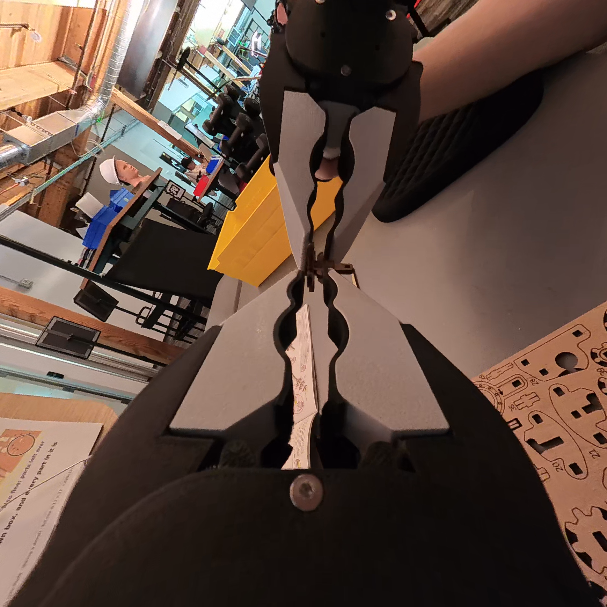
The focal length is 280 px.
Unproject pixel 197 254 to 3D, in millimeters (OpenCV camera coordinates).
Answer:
(-420, -201, 1143)

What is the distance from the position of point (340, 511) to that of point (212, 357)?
0.053 m

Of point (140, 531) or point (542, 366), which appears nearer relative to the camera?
point (140, 531)

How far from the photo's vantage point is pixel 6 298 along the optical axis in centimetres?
238.0

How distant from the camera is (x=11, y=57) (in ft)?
12.624

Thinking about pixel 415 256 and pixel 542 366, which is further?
pixel 415 256

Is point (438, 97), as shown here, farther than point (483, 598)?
Yes

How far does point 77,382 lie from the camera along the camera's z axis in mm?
3484

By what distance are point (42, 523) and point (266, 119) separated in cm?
42.4

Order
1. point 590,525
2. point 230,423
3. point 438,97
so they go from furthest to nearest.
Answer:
point 438,97, point 590,525, point 230,423

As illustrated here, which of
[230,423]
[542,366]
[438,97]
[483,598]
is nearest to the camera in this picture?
[483,598]

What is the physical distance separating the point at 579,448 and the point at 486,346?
67 millimetres

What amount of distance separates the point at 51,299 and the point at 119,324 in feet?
3.499

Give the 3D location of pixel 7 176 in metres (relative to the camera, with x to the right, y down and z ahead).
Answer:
(-4.448, -1.933, 4.420)

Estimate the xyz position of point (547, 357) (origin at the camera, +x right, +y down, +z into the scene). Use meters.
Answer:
(0.137, 0.030, 0.152)

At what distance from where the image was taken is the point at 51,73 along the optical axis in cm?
438.2

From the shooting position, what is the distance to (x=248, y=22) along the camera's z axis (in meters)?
4.857

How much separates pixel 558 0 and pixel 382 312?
1.005 feet

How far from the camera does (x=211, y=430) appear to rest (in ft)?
0.218

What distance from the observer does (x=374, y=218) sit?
0.354 metres

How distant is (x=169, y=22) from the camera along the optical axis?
4.725 m

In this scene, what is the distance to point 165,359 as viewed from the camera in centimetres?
294.8

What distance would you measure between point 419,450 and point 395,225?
29.4 centimetres
